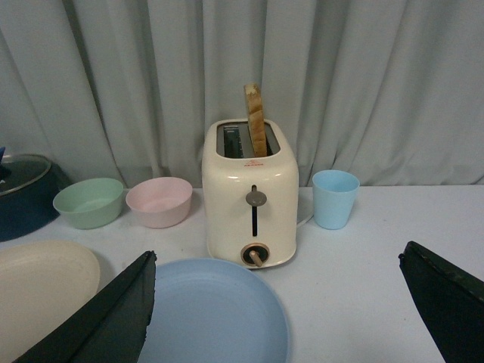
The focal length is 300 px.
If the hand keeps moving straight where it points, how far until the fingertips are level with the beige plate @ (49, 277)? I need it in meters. 0.226 m
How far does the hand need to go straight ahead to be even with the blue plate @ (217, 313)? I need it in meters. 0.168 m
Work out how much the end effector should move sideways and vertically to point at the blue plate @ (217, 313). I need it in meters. Left 0.040 m; down 0.256 m
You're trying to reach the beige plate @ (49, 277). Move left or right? Left
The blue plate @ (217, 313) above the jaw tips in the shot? No
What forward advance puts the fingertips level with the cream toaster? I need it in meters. 0.240 m
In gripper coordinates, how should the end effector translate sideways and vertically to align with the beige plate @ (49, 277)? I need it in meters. Left 0.285 m; down 0.259 m
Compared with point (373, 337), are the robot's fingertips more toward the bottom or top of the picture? Top
